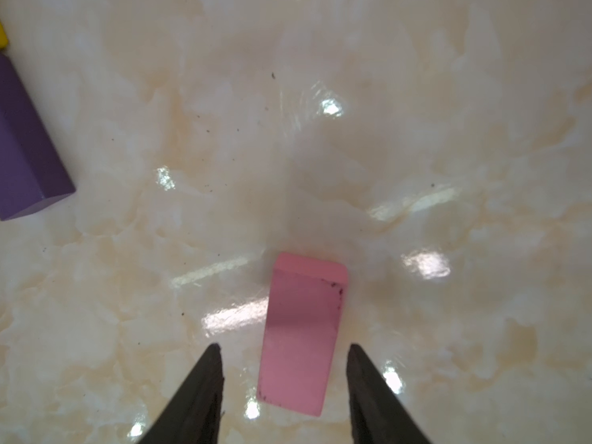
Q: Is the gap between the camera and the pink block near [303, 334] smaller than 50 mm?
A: No.
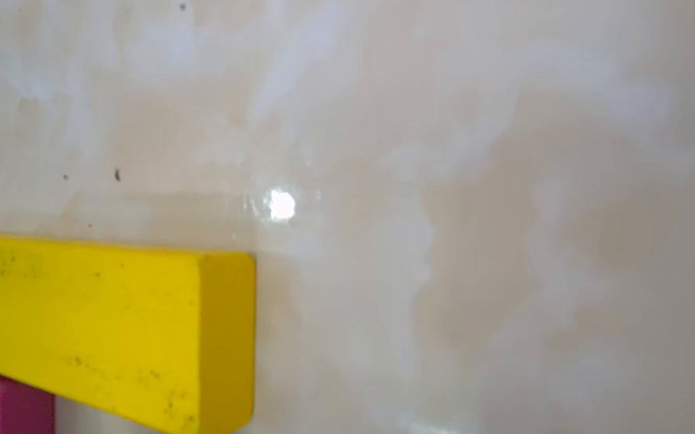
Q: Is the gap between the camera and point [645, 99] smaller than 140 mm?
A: Yes.
